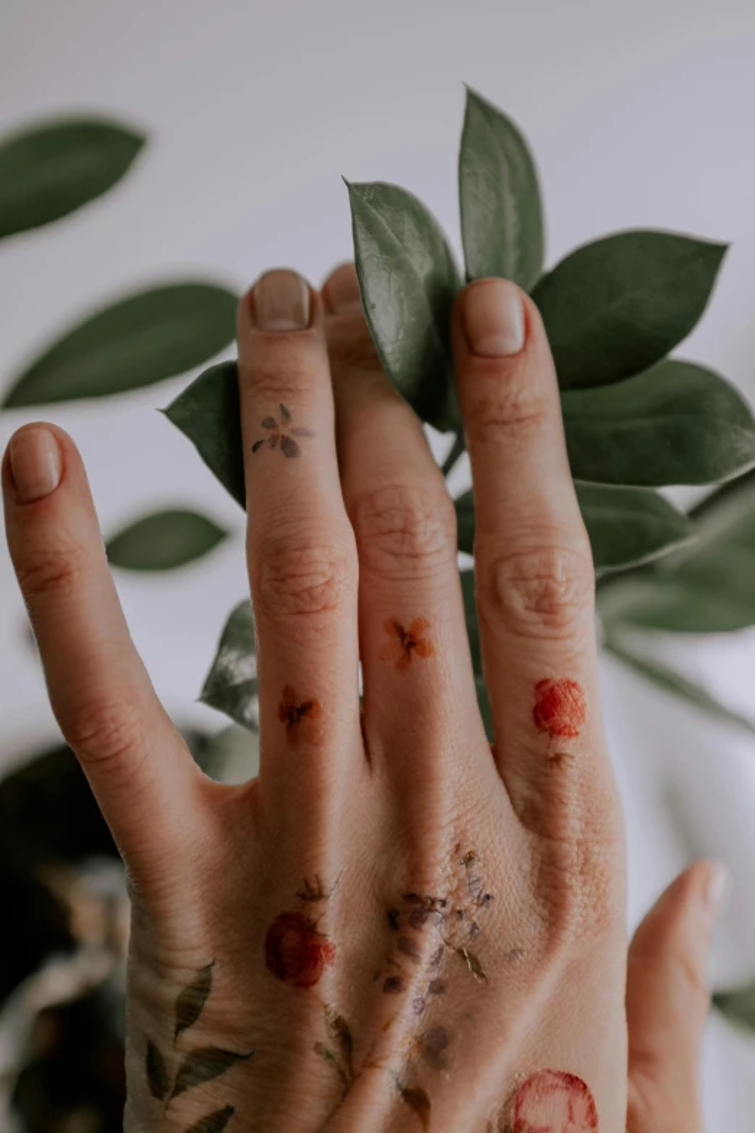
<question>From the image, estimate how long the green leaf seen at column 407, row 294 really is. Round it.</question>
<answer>4cm</answer>
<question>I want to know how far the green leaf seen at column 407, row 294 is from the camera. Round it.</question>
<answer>24cm</answer>
